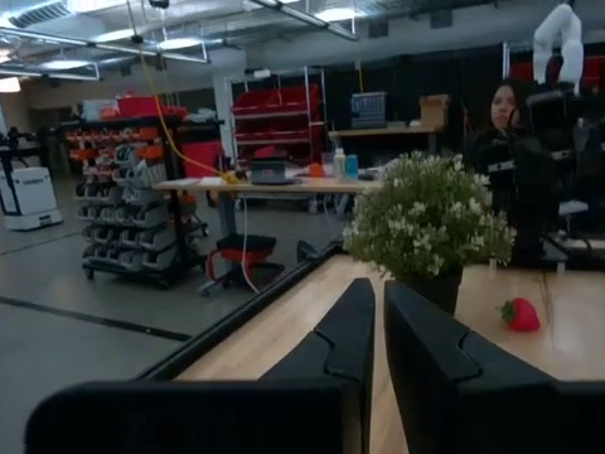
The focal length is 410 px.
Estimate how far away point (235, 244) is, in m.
3.226
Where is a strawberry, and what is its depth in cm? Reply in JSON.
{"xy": [518, 313], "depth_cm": 51.4}
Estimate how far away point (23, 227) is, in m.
5.041
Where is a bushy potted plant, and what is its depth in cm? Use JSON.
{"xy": [429, 228], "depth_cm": 48.2}
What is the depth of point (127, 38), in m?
5.299
